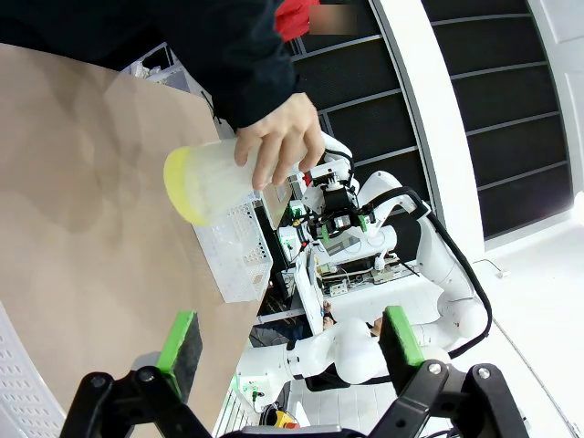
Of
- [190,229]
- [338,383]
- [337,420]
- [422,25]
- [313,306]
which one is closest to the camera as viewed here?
[190,229]

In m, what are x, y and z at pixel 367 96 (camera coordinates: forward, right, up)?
(3.919, 0.979, 1.643)

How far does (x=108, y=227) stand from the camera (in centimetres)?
37.3

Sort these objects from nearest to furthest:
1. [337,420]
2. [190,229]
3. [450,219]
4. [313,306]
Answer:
[190,229]
[313,306]
[337,420]
[450,219]

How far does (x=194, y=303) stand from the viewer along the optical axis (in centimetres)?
53.7

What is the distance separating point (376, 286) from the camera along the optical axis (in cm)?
472.8

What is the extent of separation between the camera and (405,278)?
14.933 ft

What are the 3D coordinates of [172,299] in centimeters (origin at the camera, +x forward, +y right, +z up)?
(47.6, -18.0, -11.4)

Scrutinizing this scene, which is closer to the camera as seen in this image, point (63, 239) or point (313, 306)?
point (63, 239)

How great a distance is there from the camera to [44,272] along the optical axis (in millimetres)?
253

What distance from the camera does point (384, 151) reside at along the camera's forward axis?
13.455 feet

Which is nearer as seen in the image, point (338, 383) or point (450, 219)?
point (338, 383)

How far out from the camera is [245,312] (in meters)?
0.745

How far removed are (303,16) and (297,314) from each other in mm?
1951

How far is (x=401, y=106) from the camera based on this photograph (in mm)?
3878

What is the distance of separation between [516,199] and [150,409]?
5.066m

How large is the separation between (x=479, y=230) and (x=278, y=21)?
373.2 centimetres

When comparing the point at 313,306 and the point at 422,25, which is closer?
the point at 313,306

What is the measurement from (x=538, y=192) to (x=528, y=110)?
3.958ft

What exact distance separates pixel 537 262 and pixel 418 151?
218.6 cm

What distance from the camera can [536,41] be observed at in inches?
125.36

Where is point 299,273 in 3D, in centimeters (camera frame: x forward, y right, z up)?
(204.3, 5.8, -29.9)

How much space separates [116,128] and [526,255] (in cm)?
477.0
